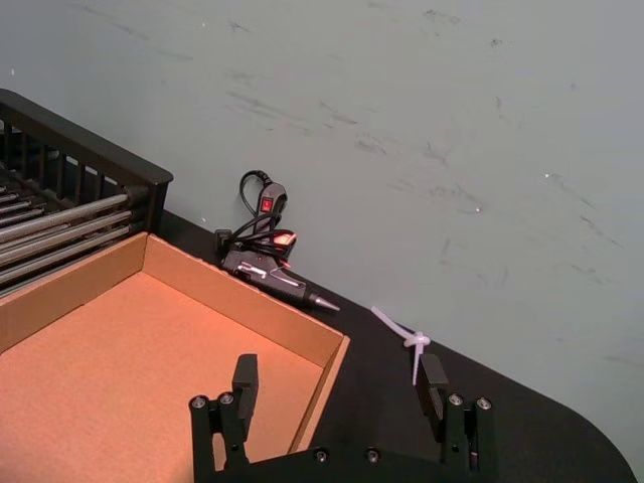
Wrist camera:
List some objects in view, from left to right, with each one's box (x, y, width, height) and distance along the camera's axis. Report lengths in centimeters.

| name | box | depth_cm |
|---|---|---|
| cardboard box | [0, 234, 349, 249] | 27.2 |
| black rack with metal rods | [0, 90, 172, 206] | 38.5 |
| black hot glue gun | [214, 170, 125, 141] | 39.1 |

